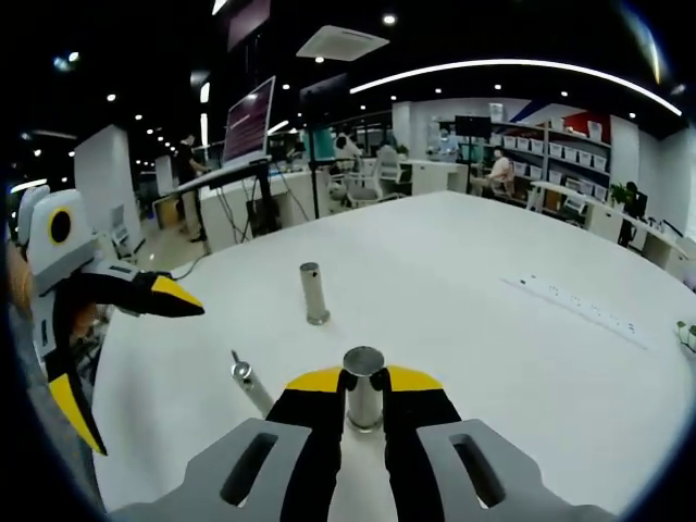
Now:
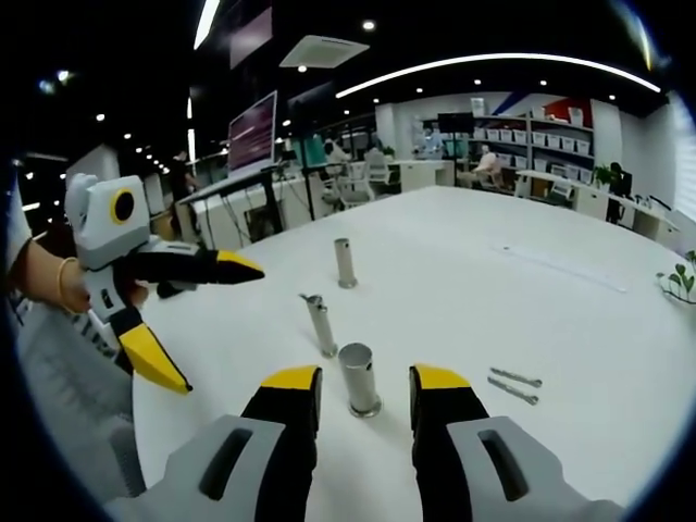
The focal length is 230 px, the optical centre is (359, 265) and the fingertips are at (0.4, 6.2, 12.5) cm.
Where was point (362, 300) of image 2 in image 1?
[332, 339]
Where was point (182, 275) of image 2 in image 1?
[122, 302]
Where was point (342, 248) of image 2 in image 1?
[309, 277]
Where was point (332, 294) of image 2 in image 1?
[296, 330]
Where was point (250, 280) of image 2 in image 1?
[190, 314]
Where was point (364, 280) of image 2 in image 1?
[340, 311]
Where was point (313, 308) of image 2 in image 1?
[239, 381]
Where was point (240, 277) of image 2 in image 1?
[179, 311]
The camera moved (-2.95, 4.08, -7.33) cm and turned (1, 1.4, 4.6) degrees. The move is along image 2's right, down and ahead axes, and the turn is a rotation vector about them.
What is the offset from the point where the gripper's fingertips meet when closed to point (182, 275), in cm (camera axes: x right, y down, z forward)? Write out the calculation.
Match in image 1: (122, 302)
Lens distortion: too large to triangulate
Estimated depth ≈ 15.9 cm
Right of the camera ≈ -15.7 cm
Down from the camera ≈ 0.9 cm
From the fingertips = (right, down, depth) - fingertips = (-15.7, 0.9, 15.9) - (0.4, 6.2, 12.5) = (-16.1, -5.3, 3.4) cm
Is that point where the fingertips would close? no
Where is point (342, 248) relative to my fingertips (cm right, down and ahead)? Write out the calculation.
Match in image 1: (309, 277)
Lens distortion: small
Corrected for the turn = (309, 277) rotated by (-1, -1.4, -4.6) degrees = (304, 285)
Parallax in x = 304 - 342 = -38 px
Pixels from centre = 304 - 359 = -55 px
Depth = (focal length · move right - pixels from centre · move ahead) / parallax = (230 · (-2.95) - (-55) · (-7.33)) / (-38) = (-678.5 - 403.15) / (-38) = -1081.65 / (-38) = 28.5 cm
Right of the camera = (x - centre x) · depth / focal length = (342 - 359) · 28.5 / 230 = -2.1 cm
Down from the camera = (y - centre y) · depth / focal length = (248 - 265) · 28.5 / 230 = -2.1 cm
From the fingertips = (right, down, depth) - fingertips = (-2.1, -2.1, 28.5) - (0.4, 6.2, 12.5) = (-2.5, -8.3, 16.0) cm
Is that point where the fingertips would close? no
